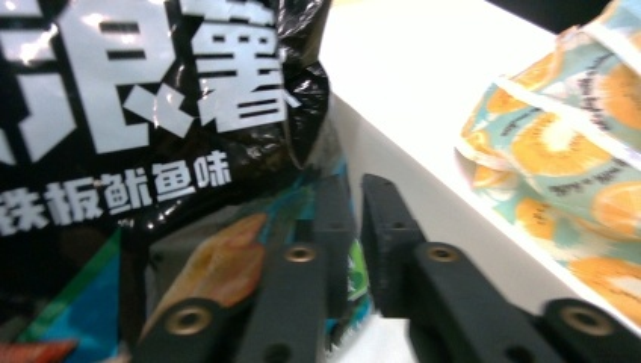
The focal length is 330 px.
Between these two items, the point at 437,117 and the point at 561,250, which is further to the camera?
the point at 437,117

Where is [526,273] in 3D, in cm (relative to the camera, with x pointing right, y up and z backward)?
(6.6, -2.9, -10.5)

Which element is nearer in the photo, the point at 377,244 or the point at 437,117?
the point at 377,244

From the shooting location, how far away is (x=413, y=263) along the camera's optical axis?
0.07 metres

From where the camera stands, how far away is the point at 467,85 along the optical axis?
13.01 inches

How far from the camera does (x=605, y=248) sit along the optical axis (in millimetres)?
163

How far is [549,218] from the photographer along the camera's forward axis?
0.18 m

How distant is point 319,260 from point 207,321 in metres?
0.02

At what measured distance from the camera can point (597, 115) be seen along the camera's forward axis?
190mm

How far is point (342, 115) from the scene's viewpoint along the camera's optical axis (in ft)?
0.46

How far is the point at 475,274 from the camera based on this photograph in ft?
0.20

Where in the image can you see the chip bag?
[151,114]

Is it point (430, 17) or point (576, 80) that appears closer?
point (576, 80)

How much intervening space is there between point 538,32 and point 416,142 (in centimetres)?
35.8

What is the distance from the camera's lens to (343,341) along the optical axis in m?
0.14

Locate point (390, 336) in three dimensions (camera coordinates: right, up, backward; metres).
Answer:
(0.033, -0.073, -0.154)

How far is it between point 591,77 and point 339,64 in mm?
190

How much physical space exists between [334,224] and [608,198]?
15.3 centimetres
